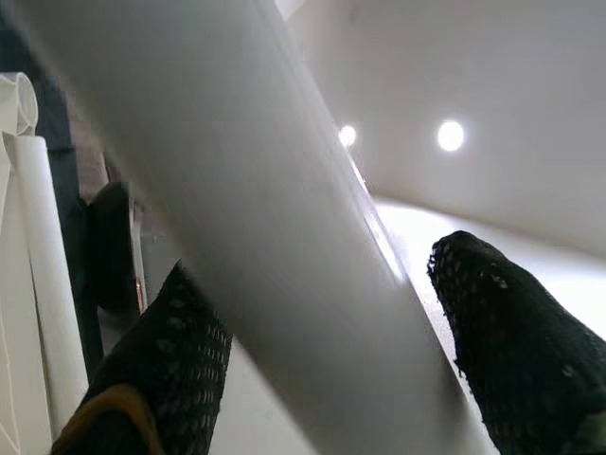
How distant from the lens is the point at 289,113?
61 millimetres

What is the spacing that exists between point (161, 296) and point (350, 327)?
0.036 meters

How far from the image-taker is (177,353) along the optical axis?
0.062 meters

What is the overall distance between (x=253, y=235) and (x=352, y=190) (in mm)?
19

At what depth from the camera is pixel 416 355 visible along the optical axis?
0.240 ft

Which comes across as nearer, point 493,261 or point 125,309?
point 493,261

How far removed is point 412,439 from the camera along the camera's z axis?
0.238 ft

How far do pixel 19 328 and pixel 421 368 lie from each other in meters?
0.419

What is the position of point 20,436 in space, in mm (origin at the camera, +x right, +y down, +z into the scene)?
(-266, 201, 361)

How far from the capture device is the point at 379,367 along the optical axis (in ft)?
0.228

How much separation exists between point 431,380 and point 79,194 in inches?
30.38

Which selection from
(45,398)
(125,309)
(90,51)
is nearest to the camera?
(90,51)

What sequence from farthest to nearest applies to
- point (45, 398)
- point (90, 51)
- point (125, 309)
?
point (125, 309) > point (45, 398) > point (90, 51)

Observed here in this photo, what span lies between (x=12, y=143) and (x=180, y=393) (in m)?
0.411

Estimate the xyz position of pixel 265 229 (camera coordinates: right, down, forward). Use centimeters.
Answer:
(-0.6, 0.1, 6.2)

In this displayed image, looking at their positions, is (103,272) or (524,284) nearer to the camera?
(524,284)

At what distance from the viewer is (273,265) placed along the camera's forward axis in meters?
0.063

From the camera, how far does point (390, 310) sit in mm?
70

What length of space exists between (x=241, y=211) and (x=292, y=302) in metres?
0.018

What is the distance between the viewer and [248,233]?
0.062m

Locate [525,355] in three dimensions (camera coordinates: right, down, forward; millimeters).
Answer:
(36, 21, 61)

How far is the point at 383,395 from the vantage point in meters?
0.070
